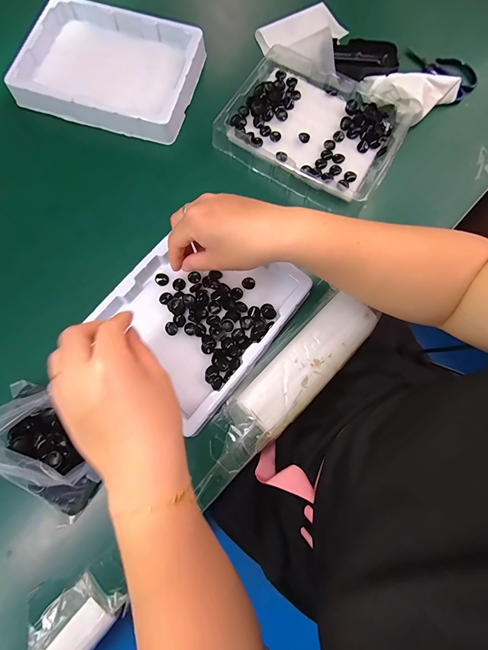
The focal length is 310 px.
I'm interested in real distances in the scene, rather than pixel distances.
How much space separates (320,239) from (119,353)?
187 mm

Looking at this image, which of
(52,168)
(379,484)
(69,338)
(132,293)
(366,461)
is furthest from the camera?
(52,168)

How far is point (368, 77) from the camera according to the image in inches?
17.32

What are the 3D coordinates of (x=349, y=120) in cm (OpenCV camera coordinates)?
(14.3, -27.8, 42.4)

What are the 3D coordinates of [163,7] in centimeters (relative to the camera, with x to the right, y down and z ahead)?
(-17.3, -68.1, 66.7)

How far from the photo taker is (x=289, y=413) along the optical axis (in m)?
0.349

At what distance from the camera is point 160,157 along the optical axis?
0.428m

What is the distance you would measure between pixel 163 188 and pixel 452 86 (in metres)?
0.427

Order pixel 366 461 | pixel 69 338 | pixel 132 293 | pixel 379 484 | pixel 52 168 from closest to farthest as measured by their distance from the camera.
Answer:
pixel 69 338, pixel 379 484, pixel 366 461, pixel 132 293, pixel 52 168

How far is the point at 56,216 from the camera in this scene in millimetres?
407

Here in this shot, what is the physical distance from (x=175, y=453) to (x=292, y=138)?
40.8cm

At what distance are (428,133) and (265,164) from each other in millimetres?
313

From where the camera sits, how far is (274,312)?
0.356m

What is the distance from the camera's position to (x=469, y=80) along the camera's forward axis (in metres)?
0.459

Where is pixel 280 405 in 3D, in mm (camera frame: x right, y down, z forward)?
(40, 90, 347)

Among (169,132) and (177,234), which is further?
(169,132)

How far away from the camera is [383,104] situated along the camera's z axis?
42.8 centimetres

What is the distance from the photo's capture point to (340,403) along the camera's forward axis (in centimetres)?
38.9

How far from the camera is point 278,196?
426mm

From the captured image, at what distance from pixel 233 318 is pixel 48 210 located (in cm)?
28.5

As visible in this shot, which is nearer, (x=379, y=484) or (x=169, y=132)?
(x=379, y=484)

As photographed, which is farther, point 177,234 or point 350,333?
point 350,333

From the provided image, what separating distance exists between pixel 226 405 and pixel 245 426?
0.030 metres
